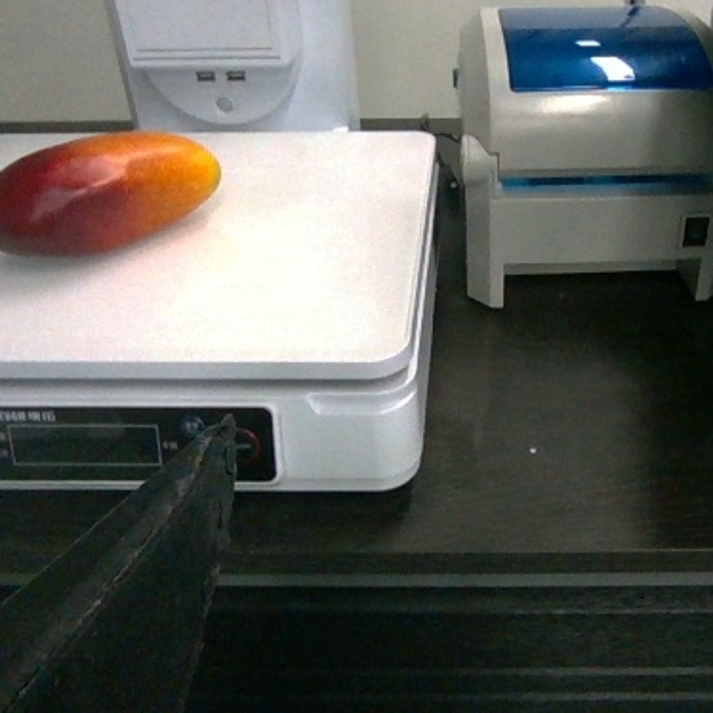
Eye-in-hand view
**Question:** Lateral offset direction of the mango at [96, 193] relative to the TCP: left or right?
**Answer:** left

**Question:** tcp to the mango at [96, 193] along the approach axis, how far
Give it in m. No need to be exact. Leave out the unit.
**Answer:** 0.27

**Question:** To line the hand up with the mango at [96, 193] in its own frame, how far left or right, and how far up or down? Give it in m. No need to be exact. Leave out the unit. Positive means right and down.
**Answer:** -0.20, 0.09

